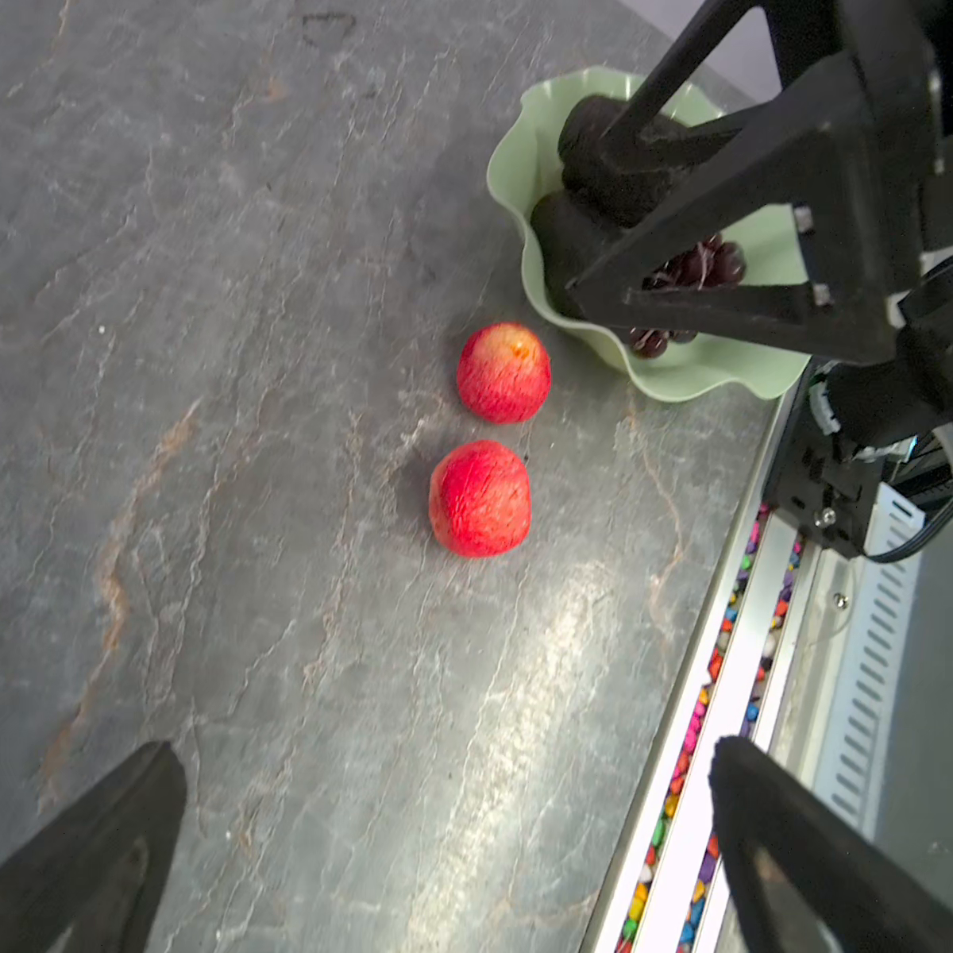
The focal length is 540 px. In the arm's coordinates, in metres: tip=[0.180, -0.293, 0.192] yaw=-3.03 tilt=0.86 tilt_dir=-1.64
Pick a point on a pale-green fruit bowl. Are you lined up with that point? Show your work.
Pale-green fruit bowl: at (513, 160)
Spot straight below the gripper: (350, 726)
Error right in the picture ≈ 0.074 m
Error up in the picture ≈ 0.283 m
Picture right, in the arm's axes = (cos(yaw), sin(yaw)) = (cos(-3.03), sin(-3.03)) = (-0.994, -0.111)
Picture up, in the arm's axes = (-sin(yaw), cos(yaw)) = (0.111, -0.994)
Move = error right × picture right + error up × picture up = 0.074 × (-0.994, -0.111) + 0.283 × (0.111, -0.994) = (-0.042, -0.290) m
Goal = tip + move = (0.180, -0.293) + (-0.042, -0.290) = (0.138, -0.583) m
Distance to move = √((-0.042)² + (-0.290)²) = 0.293 m
Lined up (within 0.02 m)? 0.293 ≥ 0.02, so no
